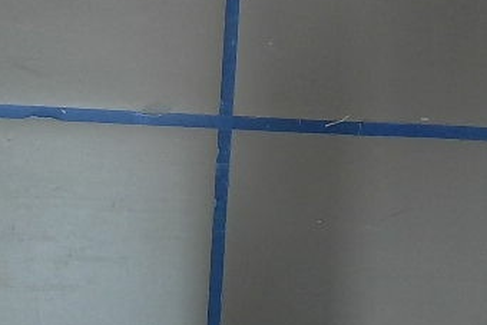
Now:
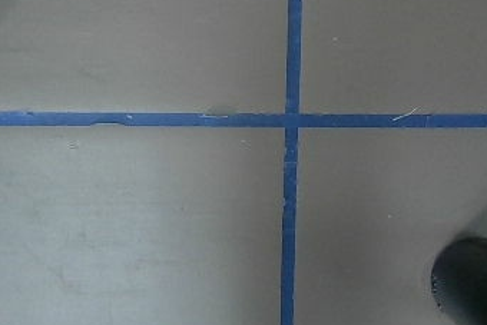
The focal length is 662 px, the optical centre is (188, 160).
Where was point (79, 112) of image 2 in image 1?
[13, 104]
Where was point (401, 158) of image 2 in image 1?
[333, 164]
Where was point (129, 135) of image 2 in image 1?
[62, 129]
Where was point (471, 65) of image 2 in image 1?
[405, 74]
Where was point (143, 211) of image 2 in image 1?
[74, 206]
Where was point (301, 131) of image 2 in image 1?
[234, 133]
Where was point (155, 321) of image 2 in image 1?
[82, 317]
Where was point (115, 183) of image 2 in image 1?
[46, 178]
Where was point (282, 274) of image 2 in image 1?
[211, 275]
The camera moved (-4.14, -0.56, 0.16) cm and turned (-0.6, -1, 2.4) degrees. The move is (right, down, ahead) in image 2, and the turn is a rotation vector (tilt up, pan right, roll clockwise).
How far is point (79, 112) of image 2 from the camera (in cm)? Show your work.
Match in image 1: (13, 104)
Lens distortion: small
With the camera's turn undone = (13, 104) rotated by (0.6, 1, -2.4) degrees = (23, 104)
Parallax in x = 23 - 79 = -56 px
Pixels from centre = 23 - 188 = -165 px
Depth = (focal length * move right - pixels from centre * move ahead) / parallax = (662 * (-4.14) - (-165) * 0.16) / (-56) = (-2740.68 - (-26.4)) / (-56) = -2714.28 / (-56) = 48.5 cm
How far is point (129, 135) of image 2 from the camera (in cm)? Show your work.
Match in image 1: (62, 129)
Lens distortion: small
With the camera's turn undone = (62, 129) rotated by (0.6, 1, -2.4) degrees = (73, 127)
Parallax in x = 73 - 129 = -56 px
Pixels from centre = 73 - 188 = -115 px
Depth = (focal length * move right - pixels from centre * move ahead) / parallax = (662 * (-4.14) - (-115) * 0.16) / (-56) = (-2740.68 - (-18.4)) / (-56) = -2722.28 / (-56) = 48.6 cm
